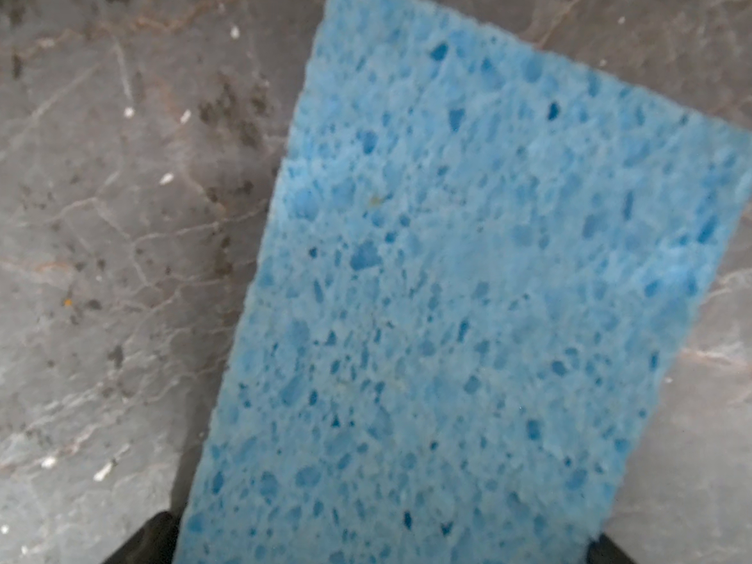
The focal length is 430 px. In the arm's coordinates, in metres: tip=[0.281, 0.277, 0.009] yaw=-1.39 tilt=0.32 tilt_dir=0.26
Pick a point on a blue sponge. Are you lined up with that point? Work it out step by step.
Blue sponge: at (333, 522)
Where the gripper would land: (367, 532)
Error right in the image ≈ -0.006 m
Error up in the image ≈ 0.012 m
Image right, in the arm's axes = (cos(yaw), sin(yaw)) = (cos(-1.39), sin(-1.39)) = (0.180, -0.984)
Image up, in the arm's axes = (-sin(yaw), cos(yaw)) = (0.984, 0.180)
Move = error right × image right + error up × image up = -0.006 × (0.180, -0.984) + 0.012 × (0.984, 0.180) = (0.011, 0.008) m
Goal = tip + move = (0.281, 0.277) + (0.011, 0.008) = (0.292, 0.285) m
Length of the move = √(0.011² + 0.008²) = 0.014 m
Lined up (within 0.02 m)? 0.014 < 0.02, so yes
